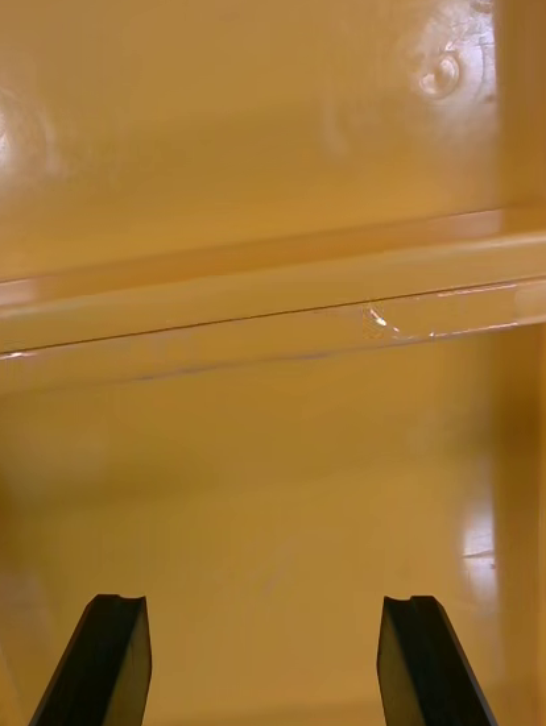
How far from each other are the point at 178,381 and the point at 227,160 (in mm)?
101

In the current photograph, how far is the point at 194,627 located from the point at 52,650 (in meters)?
0.083

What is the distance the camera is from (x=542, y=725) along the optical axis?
304mm

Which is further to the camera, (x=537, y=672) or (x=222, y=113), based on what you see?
(x=537, y=672)

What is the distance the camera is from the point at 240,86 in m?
0.209

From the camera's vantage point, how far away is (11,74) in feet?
0.678

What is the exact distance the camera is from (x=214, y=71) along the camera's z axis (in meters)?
0.207

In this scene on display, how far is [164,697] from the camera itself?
30.1 centimetres

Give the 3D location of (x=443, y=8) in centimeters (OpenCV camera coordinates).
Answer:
(6.7, -14.0, 20.2)

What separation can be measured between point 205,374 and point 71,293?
3.17 inches

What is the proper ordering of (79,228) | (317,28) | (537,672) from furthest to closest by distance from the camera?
1. (537,672)
2. (79,228)
3. (317,28)

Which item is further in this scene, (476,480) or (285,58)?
(476,480)

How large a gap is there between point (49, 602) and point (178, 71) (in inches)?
10.73

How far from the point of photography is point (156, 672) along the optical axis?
0.968 feet

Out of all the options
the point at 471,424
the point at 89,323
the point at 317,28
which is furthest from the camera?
the point at 471,424

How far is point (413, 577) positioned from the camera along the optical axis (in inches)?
10.95

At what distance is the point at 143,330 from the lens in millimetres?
172

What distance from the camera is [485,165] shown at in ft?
0.721

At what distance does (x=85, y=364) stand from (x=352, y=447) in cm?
13.7

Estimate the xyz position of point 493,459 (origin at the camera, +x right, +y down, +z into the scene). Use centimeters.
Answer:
(10.9, 4.8, 25.9)

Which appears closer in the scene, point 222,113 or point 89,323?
point 89,323

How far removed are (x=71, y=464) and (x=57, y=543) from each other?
0.048 meters

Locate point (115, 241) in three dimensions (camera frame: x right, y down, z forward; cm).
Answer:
(-6.9, -5.3, 22.7)
